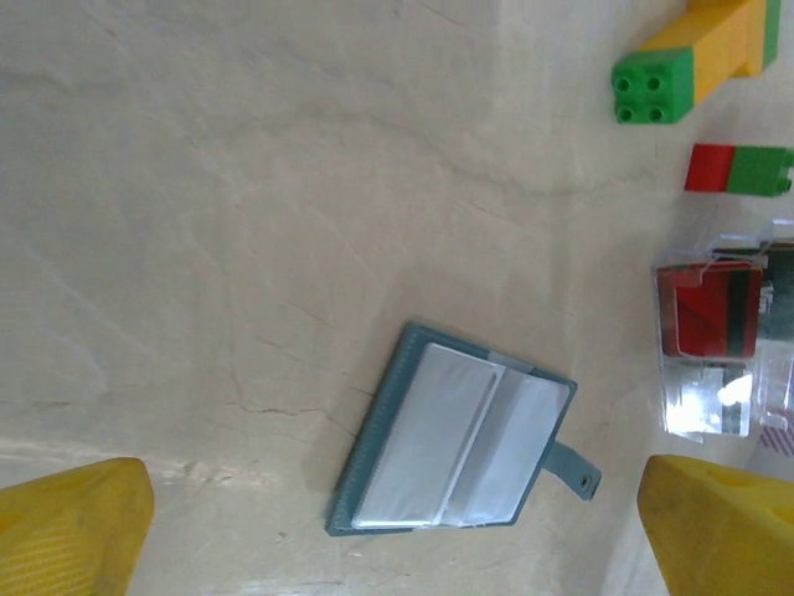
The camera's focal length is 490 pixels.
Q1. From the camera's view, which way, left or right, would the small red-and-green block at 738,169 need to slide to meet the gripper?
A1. Left.

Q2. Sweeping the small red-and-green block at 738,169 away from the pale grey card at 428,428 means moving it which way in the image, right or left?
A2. Right.

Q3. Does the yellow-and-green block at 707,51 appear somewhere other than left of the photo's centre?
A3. Yes.

